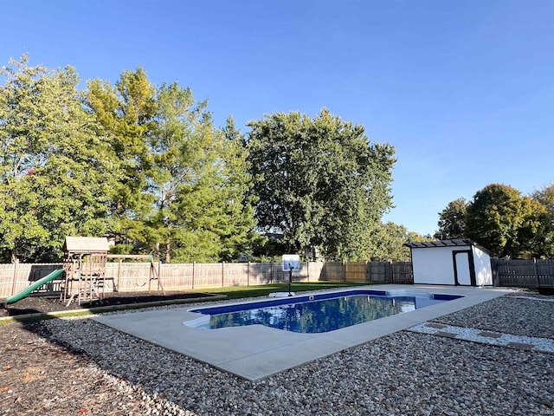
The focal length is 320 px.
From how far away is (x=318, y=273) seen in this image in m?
24.5

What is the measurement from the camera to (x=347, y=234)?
2545 cm

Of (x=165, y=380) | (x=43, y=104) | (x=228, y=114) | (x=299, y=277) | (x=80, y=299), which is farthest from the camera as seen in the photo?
(x=228, y=114)

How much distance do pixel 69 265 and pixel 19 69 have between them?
10.1 m

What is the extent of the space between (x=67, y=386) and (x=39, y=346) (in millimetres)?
2415

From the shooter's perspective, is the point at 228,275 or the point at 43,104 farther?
the point at 228,275

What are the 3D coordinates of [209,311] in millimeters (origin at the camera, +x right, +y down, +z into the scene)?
(-1980, 3053, 9297)

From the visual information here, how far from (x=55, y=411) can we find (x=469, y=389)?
418 centimetres

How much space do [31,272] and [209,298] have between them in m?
7.54

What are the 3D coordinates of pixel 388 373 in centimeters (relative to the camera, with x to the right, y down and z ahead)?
(139, 206, 393)

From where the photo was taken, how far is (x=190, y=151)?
63.8 ft

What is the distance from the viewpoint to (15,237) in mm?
12711

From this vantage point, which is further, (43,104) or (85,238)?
(43,104)

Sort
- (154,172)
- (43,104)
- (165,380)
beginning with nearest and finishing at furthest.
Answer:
(165,380)
(43,104)
(154,172)

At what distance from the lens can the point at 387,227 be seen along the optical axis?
44406 millimetres

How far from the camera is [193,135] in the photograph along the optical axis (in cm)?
2056

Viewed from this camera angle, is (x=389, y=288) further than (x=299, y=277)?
No

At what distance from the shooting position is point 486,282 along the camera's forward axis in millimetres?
17109

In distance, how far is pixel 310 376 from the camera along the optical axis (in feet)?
12.5

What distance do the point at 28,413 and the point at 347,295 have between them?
43.0ft

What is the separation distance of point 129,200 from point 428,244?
1720cm

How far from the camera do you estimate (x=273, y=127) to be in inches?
1050

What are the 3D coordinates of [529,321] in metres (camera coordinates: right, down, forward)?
(5.82, 2.61, 7.27)
